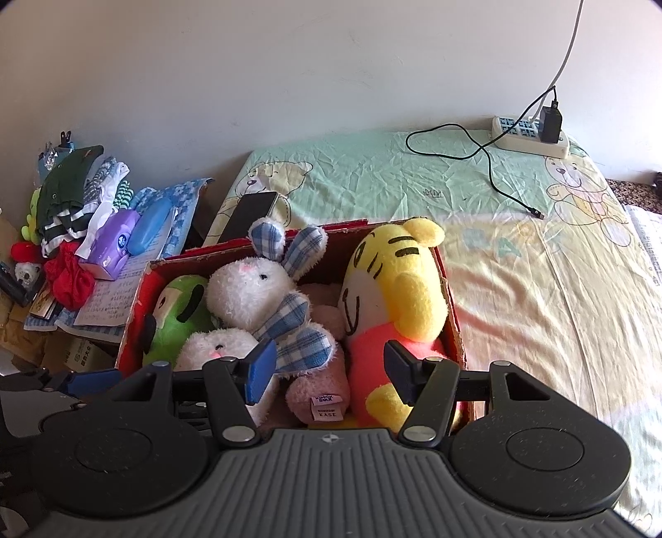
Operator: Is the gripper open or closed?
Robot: It is open.
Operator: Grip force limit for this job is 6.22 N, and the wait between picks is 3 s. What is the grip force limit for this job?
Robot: 6.22 N
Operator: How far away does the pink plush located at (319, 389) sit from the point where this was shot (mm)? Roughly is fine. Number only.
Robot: 188
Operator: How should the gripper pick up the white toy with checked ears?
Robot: Grip it gently around its soft body rather than pulling on the ears.
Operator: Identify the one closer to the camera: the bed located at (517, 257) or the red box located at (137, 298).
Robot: red box
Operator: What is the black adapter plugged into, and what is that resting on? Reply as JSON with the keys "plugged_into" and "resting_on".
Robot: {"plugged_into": "power strip", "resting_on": "bed"}
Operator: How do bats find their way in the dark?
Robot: Many bats make high-pitched calls and listen for the echoes.
